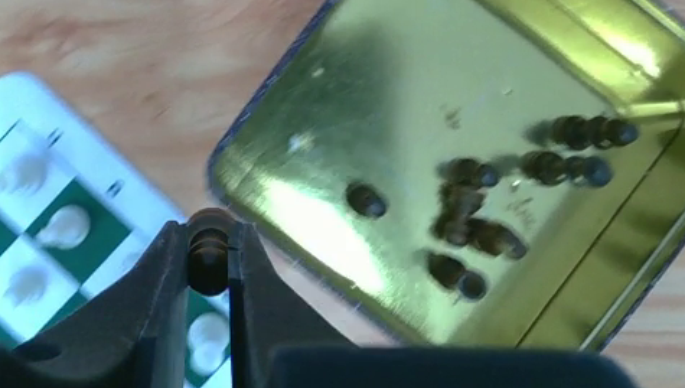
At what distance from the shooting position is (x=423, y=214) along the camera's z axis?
30.7 cm

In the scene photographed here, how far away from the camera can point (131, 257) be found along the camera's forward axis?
0.28 metres

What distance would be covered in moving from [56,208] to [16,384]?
0.879 feet

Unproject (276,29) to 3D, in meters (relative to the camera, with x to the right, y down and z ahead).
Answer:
(-0.032, -0.078, 0.289)

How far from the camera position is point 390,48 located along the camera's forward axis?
0.30 metres

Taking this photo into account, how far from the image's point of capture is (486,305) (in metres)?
0.32

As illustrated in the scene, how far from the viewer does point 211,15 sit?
0.28 meters

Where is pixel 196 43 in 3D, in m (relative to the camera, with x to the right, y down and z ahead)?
(-0.069, -0.071, 0.282)

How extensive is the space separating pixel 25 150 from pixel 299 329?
0.23 meters

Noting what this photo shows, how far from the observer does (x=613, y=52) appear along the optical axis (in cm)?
31.7

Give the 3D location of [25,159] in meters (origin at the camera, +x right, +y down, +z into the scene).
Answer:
(-0.147, -0.016, 0.268)

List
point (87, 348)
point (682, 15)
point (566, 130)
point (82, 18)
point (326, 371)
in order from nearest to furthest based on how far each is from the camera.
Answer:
point (326, 371) → point (87, 348) → point (82, 18) → point (566, 130) → point (682, 15)

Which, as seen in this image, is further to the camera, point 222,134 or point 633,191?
point 633,191

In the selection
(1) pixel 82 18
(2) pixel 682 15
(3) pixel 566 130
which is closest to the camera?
(1) pixel 82 18

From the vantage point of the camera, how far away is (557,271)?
0.32 m

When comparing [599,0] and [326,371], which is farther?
[599,0]

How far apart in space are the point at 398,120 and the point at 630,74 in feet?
0.37

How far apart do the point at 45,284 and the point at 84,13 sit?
0.422 ft

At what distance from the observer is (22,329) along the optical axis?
0.27 metres

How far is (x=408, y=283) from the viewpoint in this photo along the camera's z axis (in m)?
0.31

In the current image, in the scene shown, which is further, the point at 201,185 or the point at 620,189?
the point at 620,189

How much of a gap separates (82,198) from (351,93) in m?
0.14

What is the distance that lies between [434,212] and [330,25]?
0.10 metres
